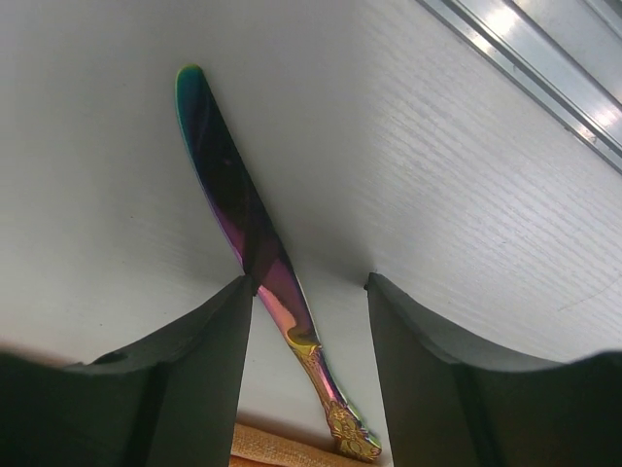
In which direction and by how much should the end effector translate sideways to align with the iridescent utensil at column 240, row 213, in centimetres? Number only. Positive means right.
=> -2.3
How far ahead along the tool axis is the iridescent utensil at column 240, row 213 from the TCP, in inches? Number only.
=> 0.3
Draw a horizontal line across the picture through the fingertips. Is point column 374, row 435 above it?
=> no
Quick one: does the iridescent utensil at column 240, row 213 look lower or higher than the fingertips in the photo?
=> higher
